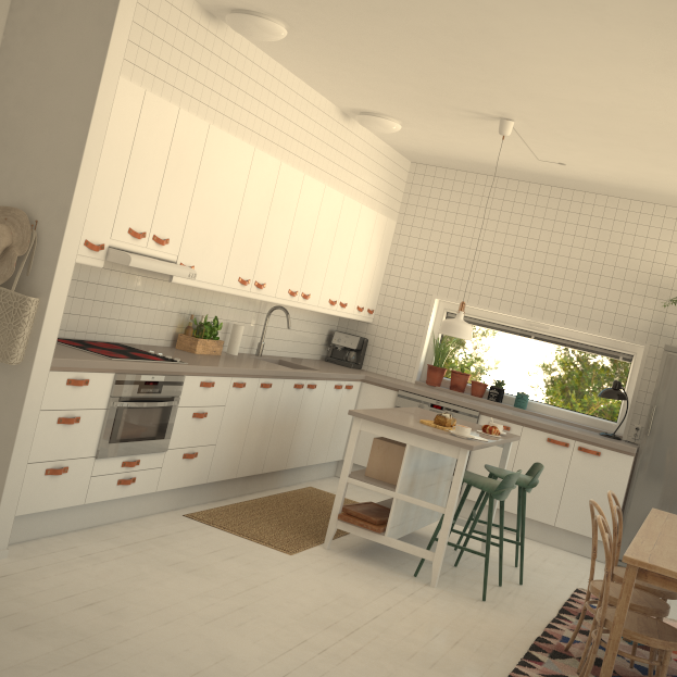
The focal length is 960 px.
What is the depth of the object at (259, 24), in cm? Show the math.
Endpoints: (225, 15), (285, 37)
True size ≈ 35.2 cm
Size in the image = √((285 - 225)² + (37 - 15)²) = 64 px
Distance = focal length · true size / size in the image = 960 · 35.2 / 64 = 528.0 cm
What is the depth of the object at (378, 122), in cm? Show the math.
Endpoints: (355, 116), (400, 129)
True size ≈ 34.9 cm
Size in the image = √((400 - 355)² + (129 - 116)²) = 47 px
Distance = focal length · true size / size in the image = 960 · 34.9 / 47 = 712.9 cm
